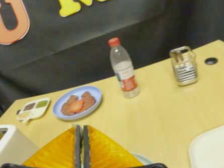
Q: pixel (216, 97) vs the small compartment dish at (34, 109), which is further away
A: Of pixel (216, 97) and the small compartment dish at (34, 109), the one farther from the camera is the small compartment dish at (34, 109).
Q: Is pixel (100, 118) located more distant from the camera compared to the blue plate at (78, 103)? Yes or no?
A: no
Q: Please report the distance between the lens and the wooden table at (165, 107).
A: From the viewpoint of this photo, the wooden table at (165, 107) is 46.2 cm away.
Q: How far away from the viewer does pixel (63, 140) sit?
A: From where the picture was taken, pixel (63, 140) is about 11.9 cm away.
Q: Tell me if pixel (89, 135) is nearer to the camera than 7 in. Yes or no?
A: yes
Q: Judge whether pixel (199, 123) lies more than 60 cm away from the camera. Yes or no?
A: no
